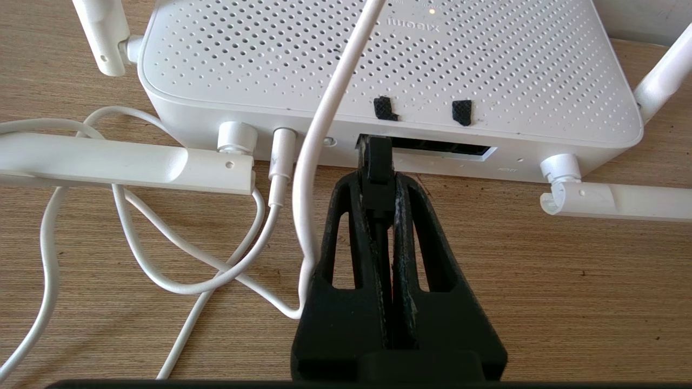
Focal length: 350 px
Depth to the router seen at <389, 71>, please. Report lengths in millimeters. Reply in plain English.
The depth of the router seen at <389, 71> is 144 mm.
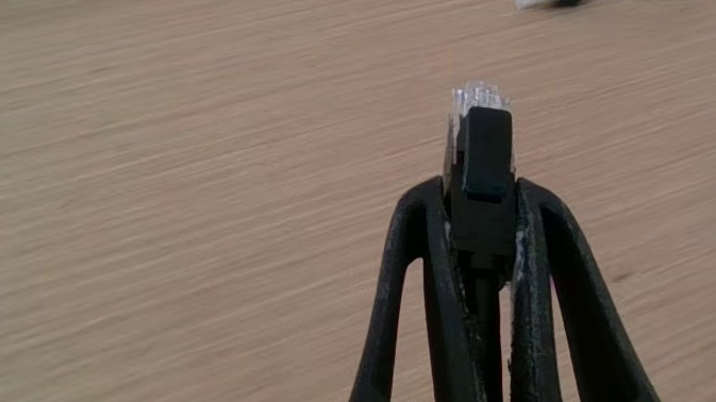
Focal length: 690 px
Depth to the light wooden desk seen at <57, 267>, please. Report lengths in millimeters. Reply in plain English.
The depth of the light wooden desk seen at <57, 267> is 248 mm.
